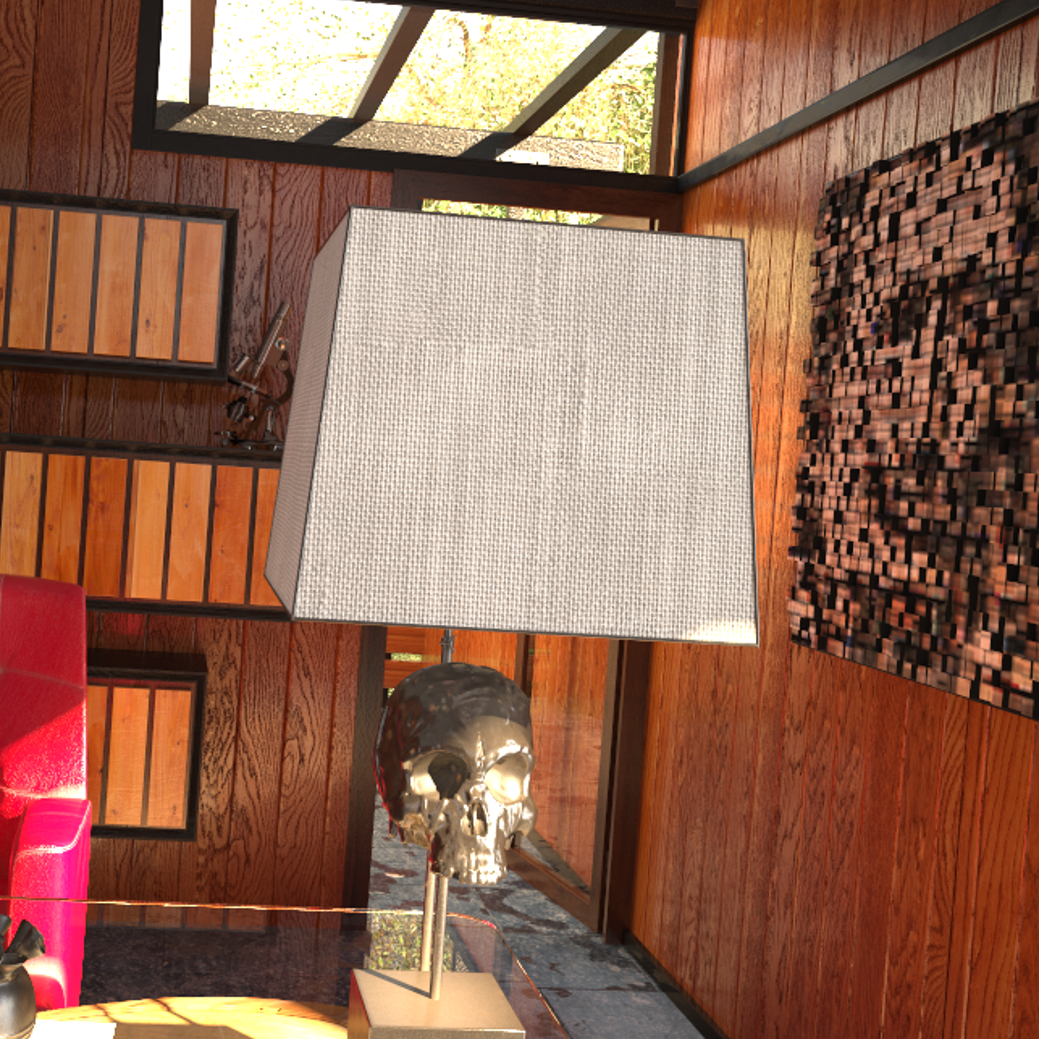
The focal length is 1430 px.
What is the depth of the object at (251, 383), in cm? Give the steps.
Opposite edges: (281, 301), (255, 449)
Physical size ≈ 35.3 cm
Apparent size = √((281 - 255)² + (449 - 301)²) = 150 px
Distance = focal length × physical size / apparent size = 1430 × 35.3 / 150 = 336.5 cm
